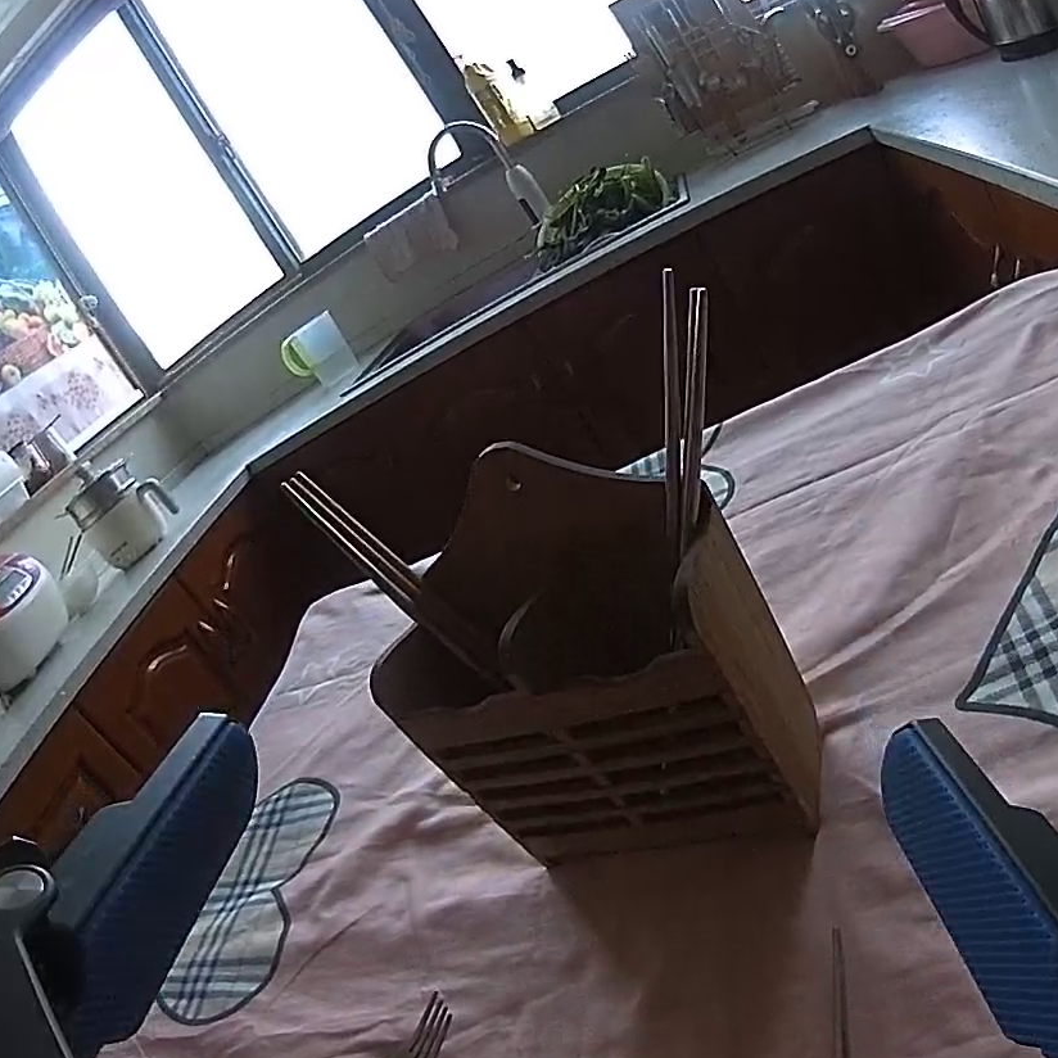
Camera-to-wooden utensil holder at (692,742) range, in centimetres?
28.1

Does the wooden utensil holder at (692,742) surpass 30 cm in width?
No.

